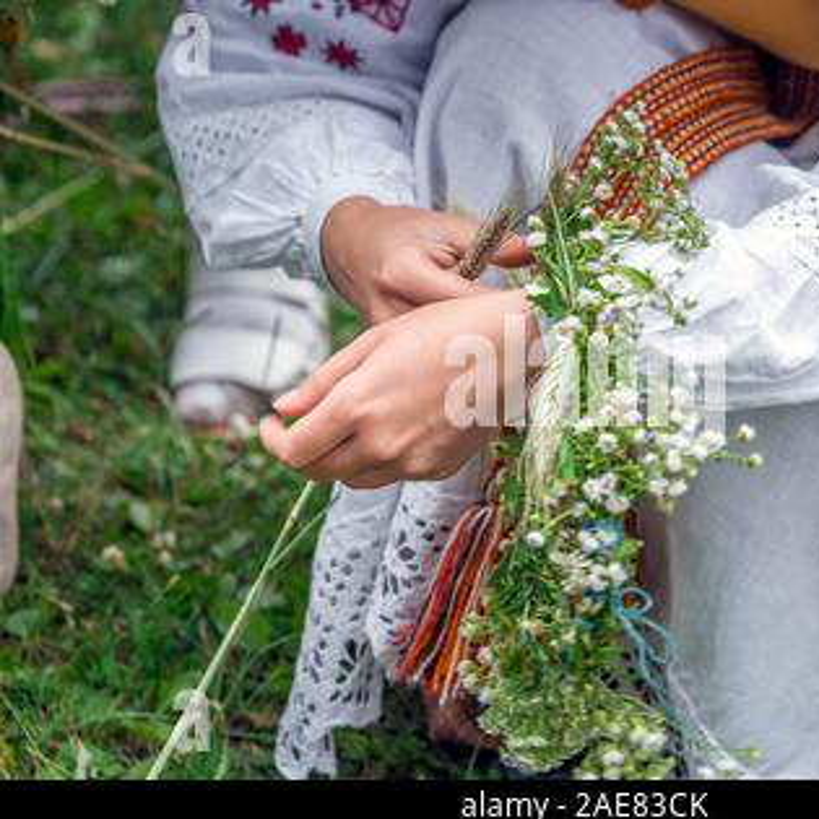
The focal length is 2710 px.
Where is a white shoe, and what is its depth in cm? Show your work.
Position in the image: (245, 344)
Edge pixels: (183, 422), (297, 282)
Apparent size = sqrt((297 - 183)^2 + (422 - 282)^2) = 181 px
Real size: about 12.9 cm
Depth = focal length * real size / apparent size = 2710 * 12.9 / 181 = 193.1 cm
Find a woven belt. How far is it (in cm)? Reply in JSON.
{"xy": [721, 105], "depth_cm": 149.4}
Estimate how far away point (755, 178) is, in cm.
147.4
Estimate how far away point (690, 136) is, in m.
1.464
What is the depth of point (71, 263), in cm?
202.8
